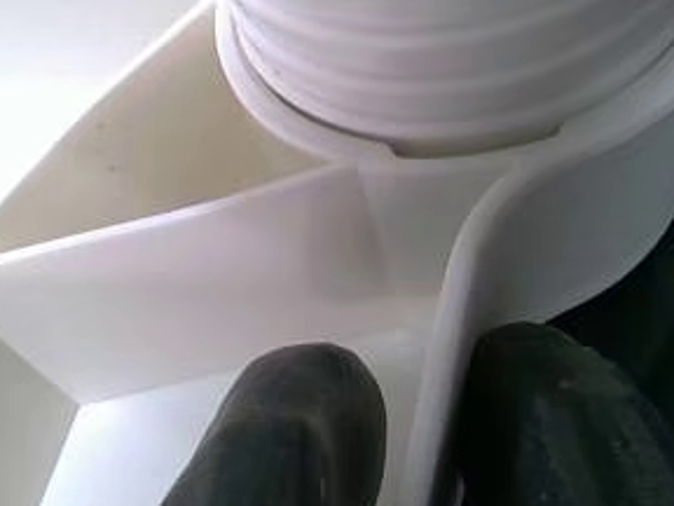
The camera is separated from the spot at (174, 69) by 5 inches.
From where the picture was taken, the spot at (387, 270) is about 5 inches away.
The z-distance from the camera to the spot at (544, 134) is 4 inches.
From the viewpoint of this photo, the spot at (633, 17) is 3 inches away.
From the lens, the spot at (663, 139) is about 4 inches away.
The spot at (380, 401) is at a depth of 4 inches.
